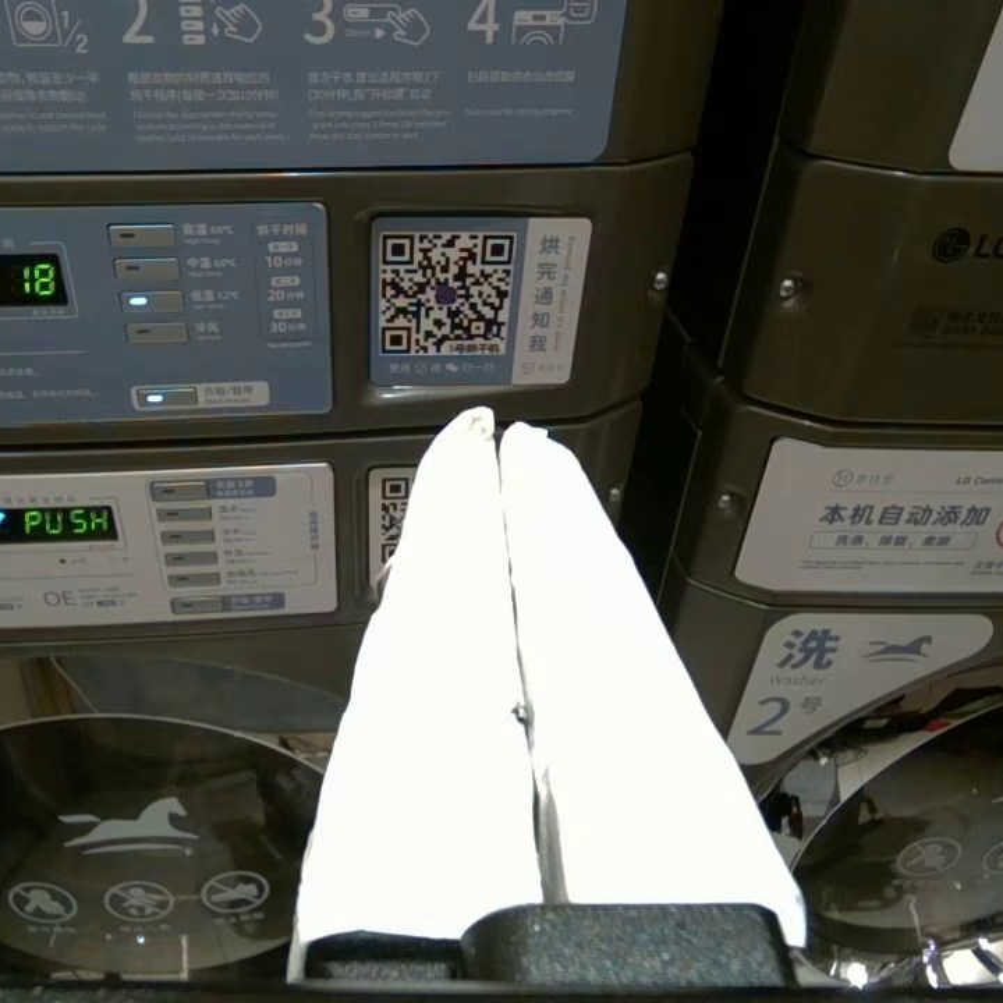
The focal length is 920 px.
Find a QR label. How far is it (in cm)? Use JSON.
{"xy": [446, 266], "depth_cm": 41.1}
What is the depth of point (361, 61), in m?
0.351
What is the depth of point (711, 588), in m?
0.565
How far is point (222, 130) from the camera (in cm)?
36.0
